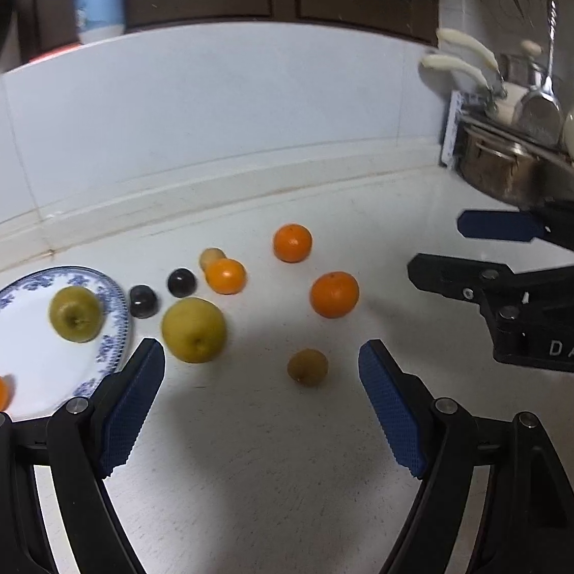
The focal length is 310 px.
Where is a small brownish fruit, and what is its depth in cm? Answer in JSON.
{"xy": [307, 366], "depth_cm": 20.3}
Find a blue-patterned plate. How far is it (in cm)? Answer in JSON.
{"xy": [26, 374], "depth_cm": 20.6}
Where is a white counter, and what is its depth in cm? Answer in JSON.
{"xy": [265, 476], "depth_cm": 16.0}
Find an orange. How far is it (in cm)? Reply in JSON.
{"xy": [226, 276], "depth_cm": 27.8}
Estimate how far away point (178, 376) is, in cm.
22.0
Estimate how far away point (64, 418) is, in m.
0.064
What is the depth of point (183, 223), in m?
0.398
